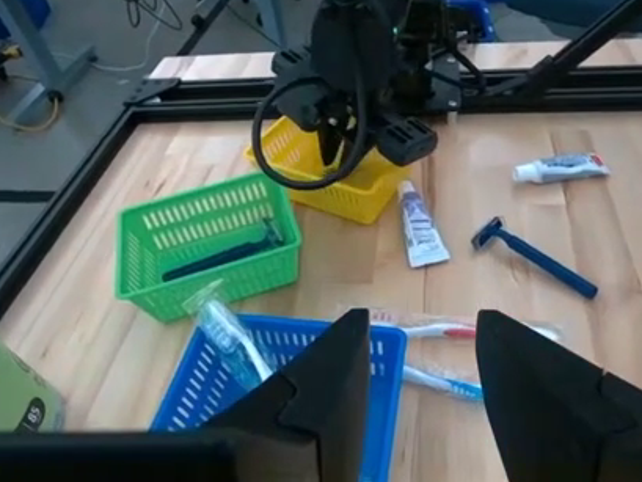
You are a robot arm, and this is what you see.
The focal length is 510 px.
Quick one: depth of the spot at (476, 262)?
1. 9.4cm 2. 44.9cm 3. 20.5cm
2

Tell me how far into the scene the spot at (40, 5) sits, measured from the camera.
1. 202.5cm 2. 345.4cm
2

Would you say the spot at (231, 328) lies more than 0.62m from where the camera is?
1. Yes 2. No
2

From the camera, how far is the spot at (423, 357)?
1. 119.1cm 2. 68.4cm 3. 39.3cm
3

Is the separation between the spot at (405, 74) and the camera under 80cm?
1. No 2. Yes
2

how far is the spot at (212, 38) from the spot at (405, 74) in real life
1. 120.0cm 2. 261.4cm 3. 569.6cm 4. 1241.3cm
2

